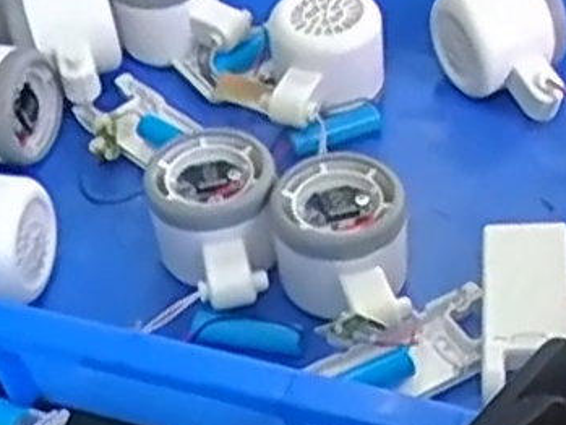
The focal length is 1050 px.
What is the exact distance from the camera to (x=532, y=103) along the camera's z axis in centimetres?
53.7

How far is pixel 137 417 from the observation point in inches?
17.11

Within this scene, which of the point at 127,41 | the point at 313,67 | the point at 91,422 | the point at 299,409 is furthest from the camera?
the point at 127,41

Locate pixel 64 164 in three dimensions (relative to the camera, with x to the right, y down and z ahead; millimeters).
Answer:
(-114, -24, 561)

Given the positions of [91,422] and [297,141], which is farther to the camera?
[297,141]

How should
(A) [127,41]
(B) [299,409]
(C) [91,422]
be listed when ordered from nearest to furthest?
(B) [299,409] → (C) [91,422] → (A) [127,41]

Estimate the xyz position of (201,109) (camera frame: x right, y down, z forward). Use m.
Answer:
(-0.043, -0.055, 0.573)

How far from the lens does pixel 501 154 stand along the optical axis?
540 millimetres

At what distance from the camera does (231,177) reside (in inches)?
18.70

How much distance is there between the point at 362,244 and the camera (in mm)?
436

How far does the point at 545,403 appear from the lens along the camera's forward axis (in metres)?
0.297

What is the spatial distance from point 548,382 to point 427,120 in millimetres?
274

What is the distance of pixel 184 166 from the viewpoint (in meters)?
0.481

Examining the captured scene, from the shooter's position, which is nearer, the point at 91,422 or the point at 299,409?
the point at 299,409

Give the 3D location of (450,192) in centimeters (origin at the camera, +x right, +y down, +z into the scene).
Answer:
(8.4, -1.0, 52.6)

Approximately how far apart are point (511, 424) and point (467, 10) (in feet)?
0.937

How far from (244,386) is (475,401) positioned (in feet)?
0.362

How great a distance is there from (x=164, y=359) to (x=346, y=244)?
10.0 cm

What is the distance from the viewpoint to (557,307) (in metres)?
0.433

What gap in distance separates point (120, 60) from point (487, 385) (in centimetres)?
29.6

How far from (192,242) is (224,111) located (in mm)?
121

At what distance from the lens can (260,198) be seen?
1.506 ft
